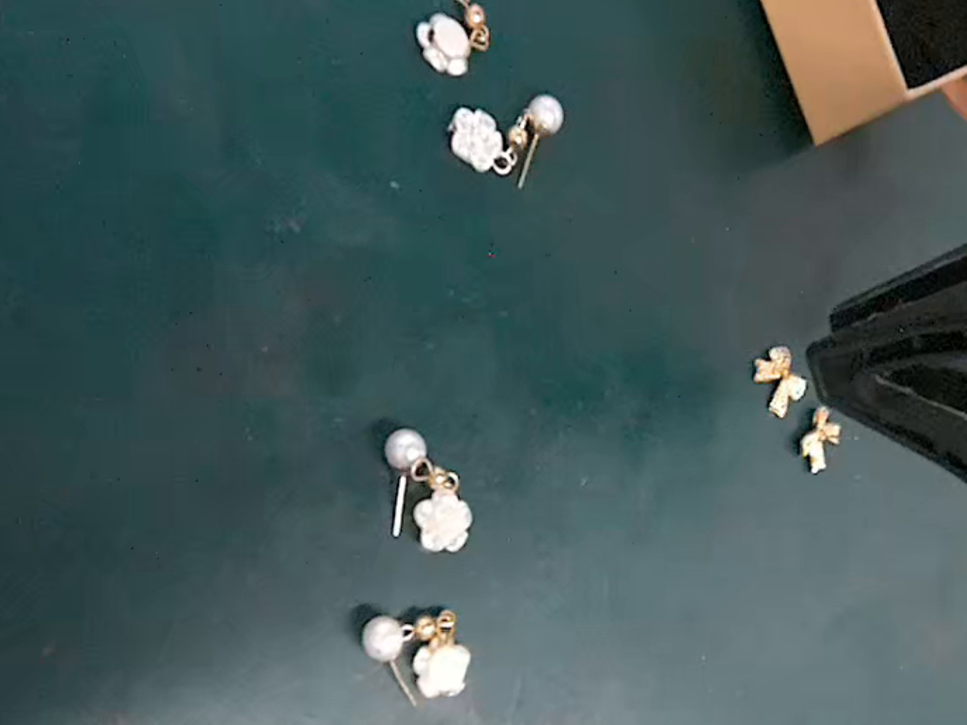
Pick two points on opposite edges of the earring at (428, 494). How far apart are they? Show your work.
Actual size ≈ 2.1 cm
Opposite edges: (423, 438), (434, 551)
Apparent size = √((434 − 423)² + (551 − 438)²) = 114 px
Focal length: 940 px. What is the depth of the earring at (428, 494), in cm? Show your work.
Distance from the camera = focal length × actual size ÷ apparent size = 940 × 2.1 ÷ 114 = 17.3 cm
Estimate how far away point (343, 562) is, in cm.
17.8
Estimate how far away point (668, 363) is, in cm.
22.1
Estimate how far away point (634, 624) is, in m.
0.213
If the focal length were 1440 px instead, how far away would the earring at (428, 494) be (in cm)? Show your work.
Distance from the camera = focal length × actual size ÷ apparent size = 1440 × 2.1 ÷ 114 = 26.5 cm
